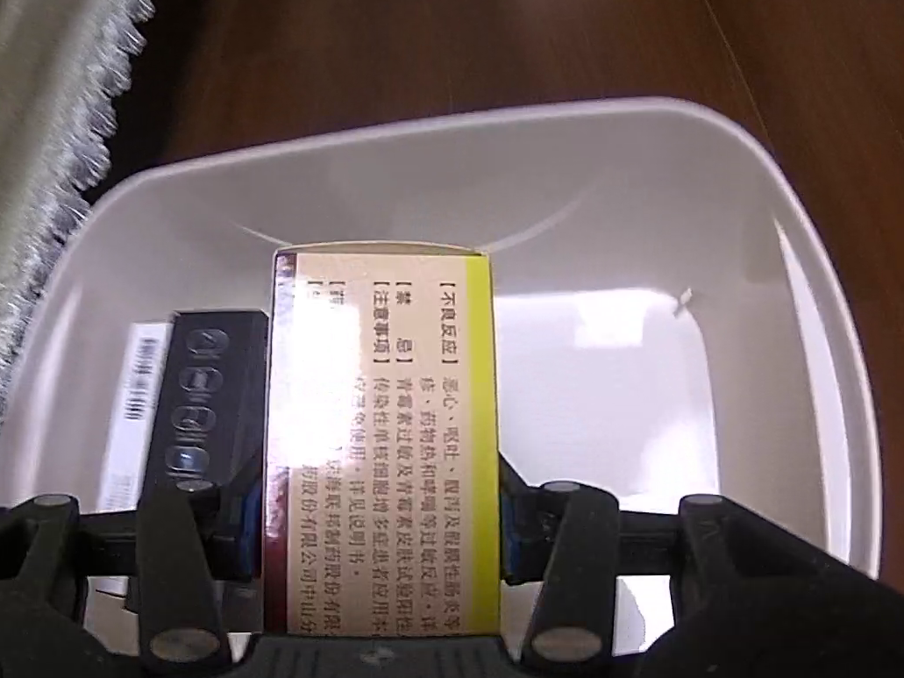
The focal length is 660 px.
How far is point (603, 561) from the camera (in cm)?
7.2
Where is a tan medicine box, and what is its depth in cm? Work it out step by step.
Position in the image: (380, 438)
Opposite edges: (266, 439), (498, 439)
Apparent span = 498 - 266 = 232 px
True span ~ 3.7 cm
Depth = focal length * true span / apparent span = 660 * 3.7 / 232 = 10.5 cm
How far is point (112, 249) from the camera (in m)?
0.262
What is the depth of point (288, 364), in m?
0.106
